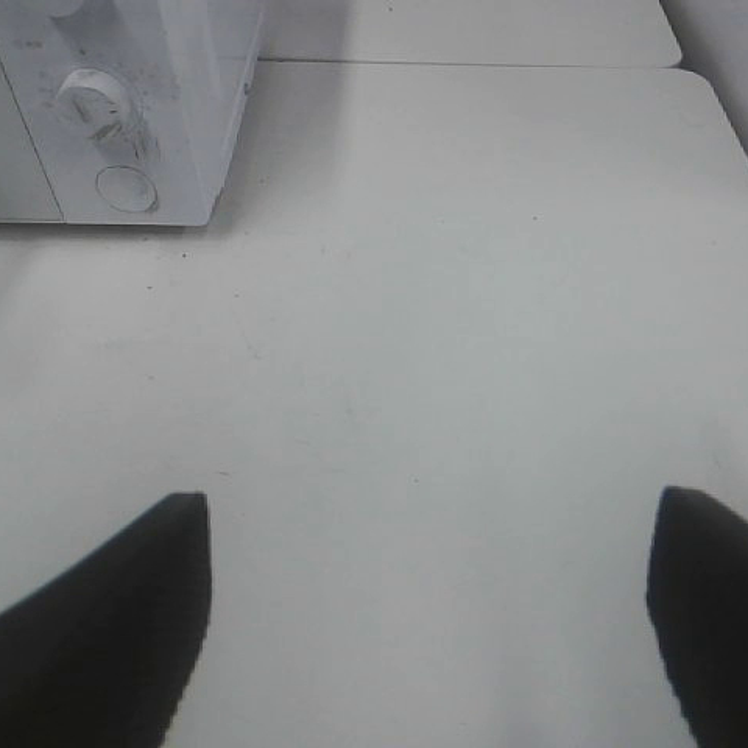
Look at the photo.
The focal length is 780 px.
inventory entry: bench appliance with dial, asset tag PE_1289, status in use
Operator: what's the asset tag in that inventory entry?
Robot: PE_1289
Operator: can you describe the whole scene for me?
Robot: a mostly empty pale surface with a few small dark specks fills the view. at the top left is part of a light-colored appliance with a round dial and a circle below it. two dark, blurry gripper fingers poke in from the lower left and lower right.
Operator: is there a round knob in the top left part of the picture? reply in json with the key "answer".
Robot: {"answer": "yes"}
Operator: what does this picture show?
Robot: it's a view down onto a bare, whitish surface between two dark gripper fingers, with the corner of a pale appliance with a dial at the top left.
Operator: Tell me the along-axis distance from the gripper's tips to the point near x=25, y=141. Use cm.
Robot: 38.0
